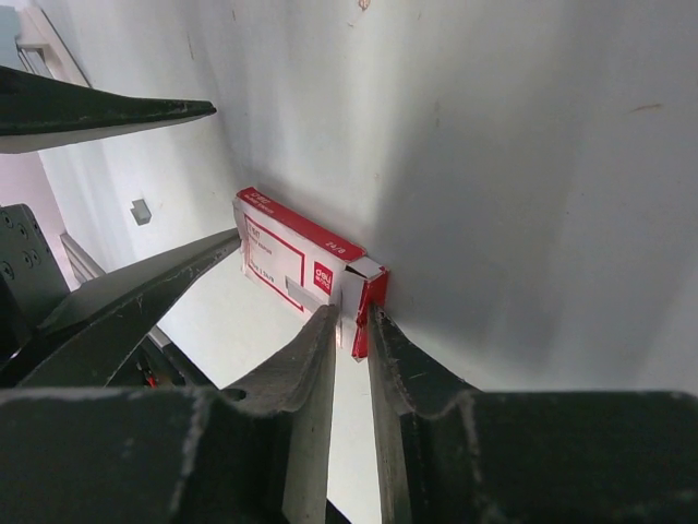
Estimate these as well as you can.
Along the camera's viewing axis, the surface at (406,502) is 2.5 inches out.
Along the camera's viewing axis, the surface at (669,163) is 2.9 inches out.
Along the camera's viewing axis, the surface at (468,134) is 3.9 inches out.
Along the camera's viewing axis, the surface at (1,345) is 4.2 inches out.
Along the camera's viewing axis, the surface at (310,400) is 2.8 inches out.
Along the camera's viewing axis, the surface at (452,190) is 4.3 inches out.
